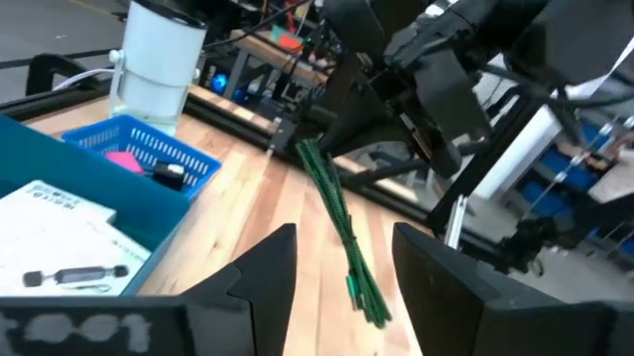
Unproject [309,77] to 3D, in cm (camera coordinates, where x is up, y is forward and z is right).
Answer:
(59.8, 192.6, -4.7)

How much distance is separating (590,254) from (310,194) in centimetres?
561.7

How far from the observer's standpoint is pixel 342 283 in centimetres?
45.8

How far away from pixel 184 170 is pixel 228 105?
41.5 centimetres

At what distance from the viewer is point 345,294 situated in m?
0.442

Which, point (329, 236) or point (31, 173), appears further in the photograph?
point (329, 236)

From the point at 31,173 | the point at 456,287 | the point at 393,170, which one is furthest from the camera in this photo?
the point at 393,170

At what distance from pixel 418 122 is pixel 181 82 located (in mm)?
393

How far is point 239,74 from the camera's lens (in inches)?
76.83

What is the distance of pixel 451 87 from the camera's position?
21.8cm

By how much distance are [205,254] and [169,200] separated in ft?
0.263

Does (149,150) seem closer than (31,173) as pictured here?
No

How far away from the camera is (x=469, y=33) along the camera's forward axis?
250 mm

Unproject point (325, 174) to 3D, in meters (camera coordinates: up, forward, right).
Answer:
(0.003, 0.285, 0.008)

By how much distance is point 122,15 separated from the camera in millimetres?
3627

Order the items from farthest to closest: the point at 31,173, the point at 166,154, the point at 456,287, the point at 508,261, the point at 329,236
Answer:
1. the point at 508,261
2. the point at 329,236
3. the point at 166,154
4. the point at 31,173
5. the point at 456,287

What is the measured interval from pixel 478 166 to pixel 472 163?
0.54 inches

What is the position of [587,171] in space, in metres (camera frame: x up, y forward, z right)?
(0.088, 4.024, 3.422)

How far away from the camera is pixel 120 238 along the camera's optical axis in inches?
12.40

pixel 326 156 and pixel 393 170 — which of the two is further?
pixel 393 170

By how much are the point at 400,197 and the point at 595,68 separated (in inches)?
24.22

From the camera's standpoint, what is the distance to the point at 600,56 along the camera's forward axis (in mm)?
195

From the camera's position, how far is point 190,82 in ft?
1.756
